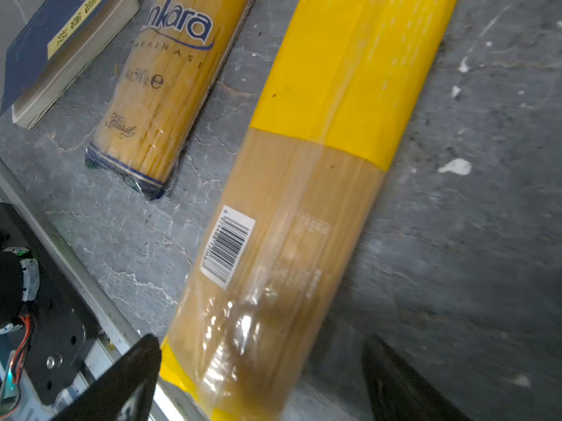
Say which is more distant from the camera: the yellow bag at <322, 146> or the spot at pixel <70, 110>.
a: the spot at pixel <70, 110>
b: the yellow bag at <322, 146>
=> a
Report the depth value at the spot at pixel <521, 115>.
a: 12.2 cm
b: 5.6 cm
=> a
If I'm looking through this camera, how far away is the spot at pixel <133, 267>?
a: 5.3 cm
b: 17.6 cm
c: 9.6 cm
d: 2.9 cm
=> b
